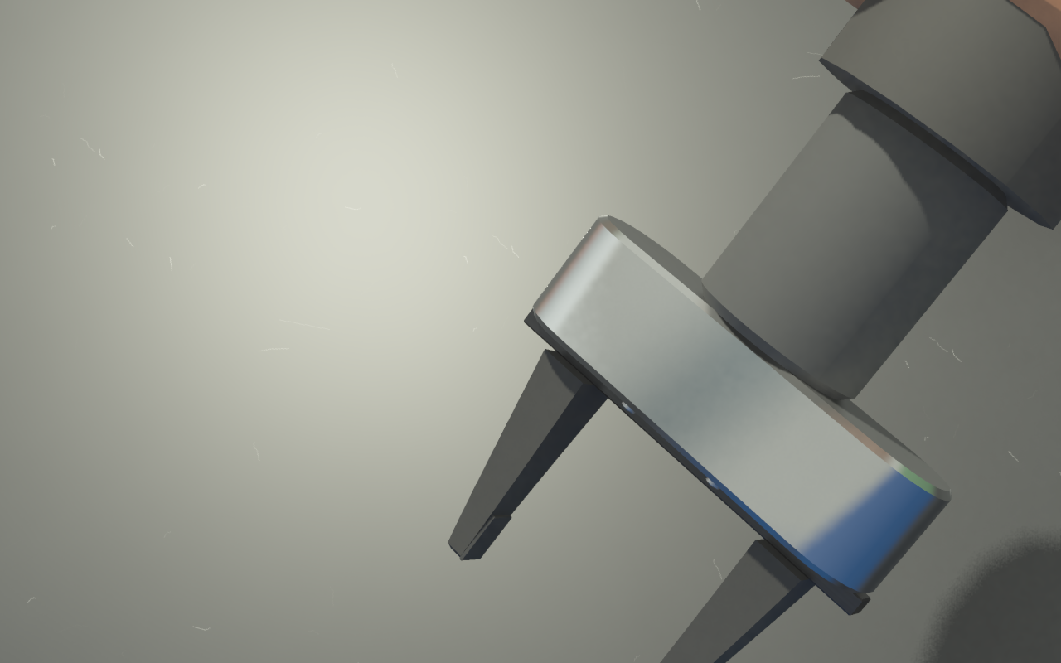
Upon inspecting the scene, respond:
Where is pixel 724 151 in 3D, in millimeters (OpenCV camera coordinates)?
(93, -87, 692)

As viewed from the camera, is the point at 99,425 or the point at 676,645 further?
the point at 99,425

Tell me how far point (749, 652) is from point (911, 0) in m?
0.310

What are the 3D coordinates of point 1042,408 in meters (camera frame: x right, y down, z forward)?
(0.228, 0.034, 0.637)

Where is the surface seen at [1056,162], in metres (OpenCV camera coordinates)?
(0.136, -0.044, 0.372)

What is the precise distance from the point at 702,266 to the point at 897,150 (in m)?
0.286

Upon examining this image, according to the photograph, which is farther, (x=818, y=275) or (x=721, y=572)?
(x=721, y=572)

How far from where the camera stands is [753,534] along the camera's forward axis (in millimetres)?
614

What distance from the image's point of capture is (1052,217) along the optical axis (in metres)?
0.387

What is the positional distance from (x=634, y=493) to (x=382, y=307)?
0.144 m

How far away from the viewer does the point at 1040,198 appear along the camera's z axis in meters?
0.376

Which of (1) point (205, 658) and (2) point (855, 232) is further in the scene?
(1) point (205, 658)

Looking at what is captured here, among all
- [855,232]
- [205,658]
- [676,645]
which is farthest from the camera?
[205,658]

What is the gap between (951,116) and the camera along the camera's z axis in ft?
1.200

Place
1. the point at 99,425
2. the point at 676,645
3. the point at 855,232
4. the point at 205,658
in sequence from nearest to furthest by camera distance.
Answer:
1. the point at 855,232
2. the point at 676,645
3. the point at 205,658
4. the point at 99,425

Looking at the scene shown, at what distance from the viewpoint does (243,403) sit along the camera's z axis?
0.639 m

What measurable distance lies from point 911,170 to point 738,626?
0.445ft

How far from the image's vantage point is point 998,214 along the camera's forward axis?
1.290 feet

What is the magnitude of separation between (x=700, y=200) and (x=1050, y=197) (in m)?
0.310

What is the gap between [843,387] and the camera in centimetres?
40.0

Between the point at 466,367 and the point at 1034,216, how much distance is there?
303 millimetres

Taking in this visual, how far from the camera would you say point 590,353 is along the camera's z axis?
420 millimetres

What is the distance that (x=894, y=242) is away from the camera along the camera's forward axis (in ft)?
1.261
